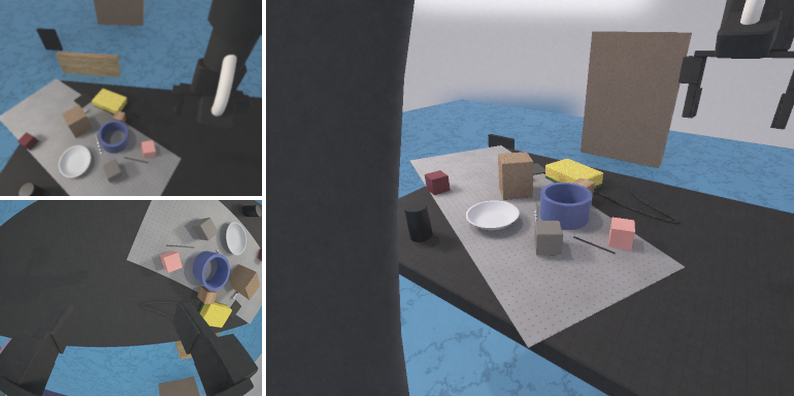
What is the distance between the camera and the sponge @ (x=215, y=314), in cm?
31.1
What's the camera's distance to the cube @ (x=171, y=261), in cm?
24.4
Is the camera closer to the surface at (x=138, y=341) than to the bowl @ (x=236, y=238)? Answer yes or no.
no
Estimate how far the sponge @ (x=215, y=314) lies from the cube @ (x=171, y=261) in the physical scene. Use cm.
22.0
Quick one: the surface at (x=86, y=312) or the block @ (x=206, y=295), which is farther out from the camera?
surface at (x=86, y=312)
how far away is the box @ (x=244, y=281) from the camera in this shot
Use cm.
23.1
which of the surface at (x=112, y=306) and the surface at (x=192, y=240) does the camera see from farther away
surface at (x=112, y=306)
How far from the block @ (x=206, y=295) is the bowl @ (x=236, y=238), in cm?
20.0
